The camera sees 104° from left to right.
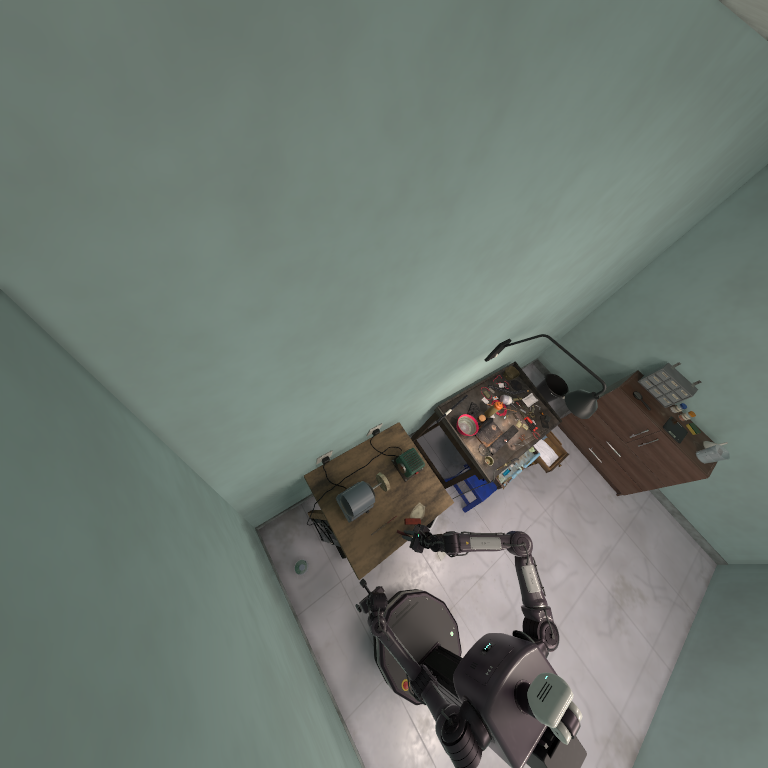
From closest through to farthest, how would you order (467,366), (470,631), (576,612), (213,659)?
(213,659) < (467,366) < (470,631) < (576,612)

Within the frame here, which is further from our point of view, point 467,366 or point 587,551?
point 587,551

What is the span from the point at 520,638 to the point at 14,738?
1.461m

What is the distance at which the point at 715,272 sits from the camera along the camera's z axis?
2197 millimetres

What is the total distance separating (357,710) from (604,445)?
9.421ft

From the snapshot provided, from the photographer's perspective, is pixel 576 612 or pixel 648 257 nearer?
pixel 648 257

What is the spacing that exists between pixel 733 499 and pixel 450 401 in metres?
2.785

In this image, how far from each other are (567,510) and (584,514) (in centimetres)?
18.2

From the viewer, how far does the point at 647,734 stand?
80.88 inches

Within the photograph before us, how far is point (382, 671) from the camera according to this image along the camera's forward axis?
1.739m

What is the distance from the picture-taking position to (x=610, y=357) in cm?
296.5

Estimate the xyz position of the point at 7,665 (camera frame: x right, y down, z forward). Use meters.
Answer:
(-0.162, 0.121, 0.128)

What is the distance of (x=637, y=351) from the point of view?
9.074ft

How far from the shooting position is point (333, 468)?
5.233 ft

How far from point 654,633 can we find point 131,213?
3.891 metres

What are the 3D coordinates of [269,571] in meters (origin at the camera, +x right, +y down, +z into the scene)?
(-0.608, 0.996, 1.588)

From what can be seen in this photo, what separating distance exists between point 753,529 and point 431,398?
3.208m

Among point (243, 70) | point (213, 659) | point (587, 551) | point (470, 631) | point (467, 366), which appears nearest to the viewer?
point (243, 70)

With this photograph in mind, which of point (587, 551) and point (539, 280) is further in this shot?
point (587, 551)

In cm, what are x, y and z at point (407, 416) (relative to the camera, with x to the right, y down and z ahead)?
(14.7, 20.3, 187.1)

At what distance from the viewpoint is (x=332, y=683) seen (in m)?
1.789

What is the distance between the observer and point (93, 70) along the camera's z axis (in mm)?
199

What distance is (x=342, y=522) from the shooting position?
4.839 feet
